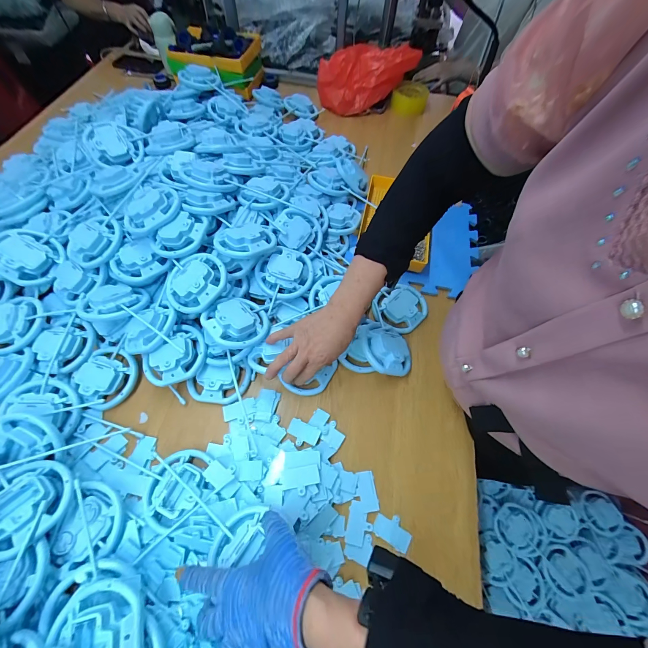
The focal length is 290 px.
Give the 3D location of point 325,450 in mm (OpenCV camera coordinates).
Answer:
(3, 196, 447)

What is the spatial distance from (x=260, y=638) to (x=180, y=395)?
32.5cm

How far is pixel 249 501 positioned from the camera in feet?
1.303

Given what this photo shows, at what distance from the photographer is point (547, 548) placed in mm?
736

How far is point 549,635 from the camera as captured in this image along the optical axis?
222 millimetres

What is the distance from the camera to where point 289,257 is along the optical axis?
20.68 inches

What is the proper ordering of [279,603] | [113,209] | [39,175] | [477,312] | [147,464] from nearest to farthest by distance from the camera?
[279,603]
[477,312]
[147,464]
[113,209]
[39,175]

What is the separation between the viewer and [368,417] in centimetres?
48.1

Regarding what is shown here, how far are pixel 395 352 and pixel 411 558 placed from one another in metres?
0.285

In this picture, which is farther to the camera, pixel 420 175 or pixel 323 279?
pixel 323 279

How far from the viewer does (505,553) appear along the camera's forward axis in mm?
716

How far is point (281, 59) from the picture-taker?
1060mm

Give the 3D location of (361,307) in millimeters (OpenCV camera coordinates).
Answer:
(53, -23, 407)

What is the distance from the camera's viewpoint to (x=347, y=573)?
0.391 m

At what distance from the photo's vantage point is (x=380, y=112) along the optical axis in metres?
1.000

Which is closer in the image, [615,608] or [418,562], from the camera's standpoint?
[418,562]

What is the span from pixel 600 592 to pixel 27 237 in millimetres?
1493

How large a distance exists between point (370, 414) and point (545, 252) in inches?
13.81

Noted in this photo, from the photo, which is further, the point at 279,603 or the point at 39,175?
the point at 39,175

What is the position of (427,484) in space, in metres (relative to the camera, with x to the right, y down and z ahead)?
(0.156, 0.242, 0.439)

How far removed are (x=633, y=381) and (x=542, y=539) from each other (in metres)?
0.867

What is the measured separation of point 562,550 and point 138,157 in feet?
4.549

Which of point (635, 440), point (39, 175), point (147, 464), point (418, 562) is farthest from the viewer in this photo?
point (39, 175)
